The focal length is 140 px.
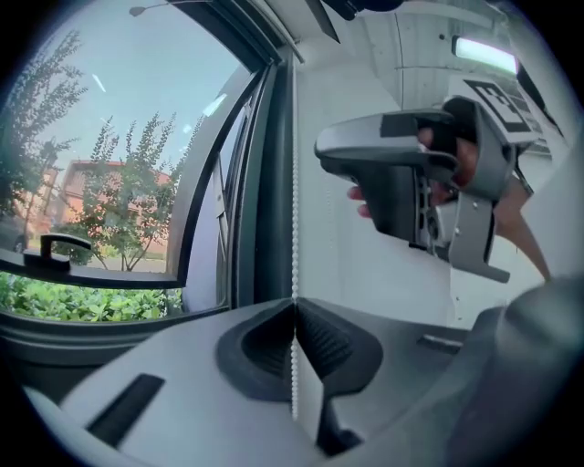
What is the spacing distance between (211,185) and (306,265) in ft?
0.941

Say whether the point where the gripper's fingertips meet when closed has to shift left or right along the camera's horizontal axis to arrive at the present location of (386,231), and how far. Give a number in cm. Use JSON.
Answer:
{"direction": "right", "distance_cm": 8.0}

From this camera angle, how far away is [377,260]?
6.54 inches

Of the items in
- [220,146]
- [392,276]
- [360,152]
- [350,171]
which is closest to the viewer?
[360,152]

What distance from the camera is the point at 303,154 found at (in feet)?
0.835

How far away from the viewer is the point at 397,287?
0.146m

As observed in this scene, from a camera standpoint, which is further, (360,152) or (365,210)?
(365,210)

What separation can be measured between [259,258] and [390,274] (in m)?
0.190

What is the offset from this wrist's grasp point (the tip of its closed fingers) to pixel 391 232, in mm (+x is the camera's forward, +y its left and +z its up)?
(1, -85, 54)

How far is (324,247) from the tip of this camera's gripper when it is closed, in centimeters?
10.8

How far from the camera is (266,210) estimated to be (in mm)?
221

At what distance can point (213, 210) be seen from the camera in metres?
0.278

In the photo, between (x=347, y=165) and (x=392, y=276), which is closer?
(x=347, y=165)

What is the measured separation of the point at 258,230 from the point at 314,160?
0.540ft

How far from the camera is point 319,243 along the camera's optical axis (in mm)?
210

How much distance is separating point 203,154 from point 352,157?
1.193ft

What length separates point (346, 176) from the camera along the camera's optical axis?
0.378 ft

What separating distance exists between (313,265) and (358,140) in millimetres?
174

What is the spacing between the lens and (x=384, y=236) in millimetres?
166

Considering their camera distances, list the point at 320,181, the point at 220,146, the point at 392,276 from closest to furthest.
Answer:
the point at 392,276 < the point at 320,181 < the point at 220,146

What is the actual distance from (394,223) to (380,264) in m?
0.080

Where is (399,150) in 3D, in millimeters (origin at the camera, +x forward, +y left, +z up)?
(61, -63, 48)

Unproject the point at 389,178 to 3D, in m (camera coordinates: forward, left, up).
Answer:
(0.092, -0.077, 0.043)

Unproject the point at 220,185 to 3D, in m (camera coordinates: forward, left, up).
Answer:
(0.261, 0.151, 0.098)

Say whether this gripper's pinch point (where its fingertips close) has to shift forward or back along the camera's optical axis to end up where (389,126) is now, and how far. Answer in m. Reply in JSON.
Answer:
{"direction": "back", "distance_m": 0.049}

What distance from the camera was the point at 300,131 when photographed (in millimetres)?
271
